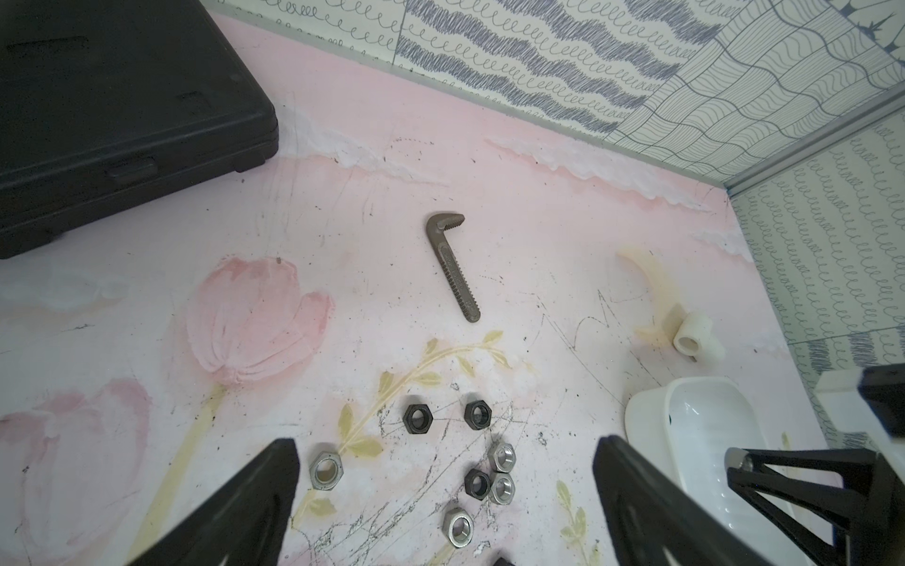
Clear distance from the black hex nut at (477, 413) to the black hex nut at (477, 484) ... 1.3 in
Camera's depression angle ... 59°
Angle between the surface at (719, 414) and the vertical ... 43°
